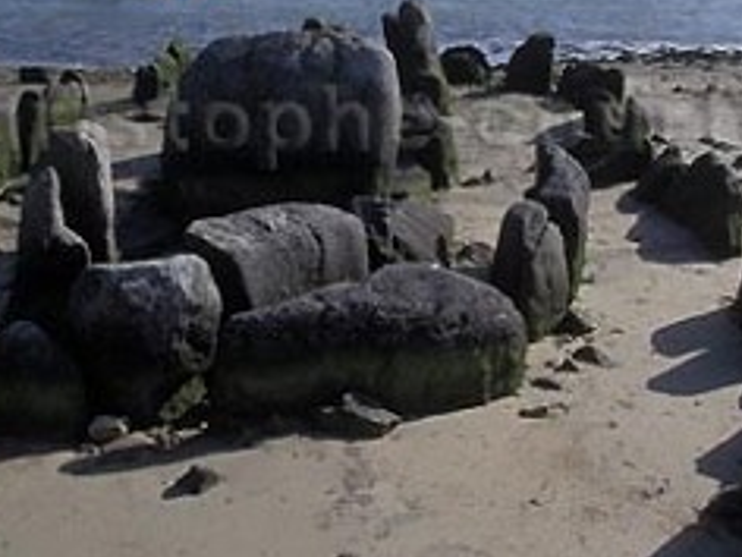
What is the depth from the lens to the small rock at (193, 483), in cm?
636.3
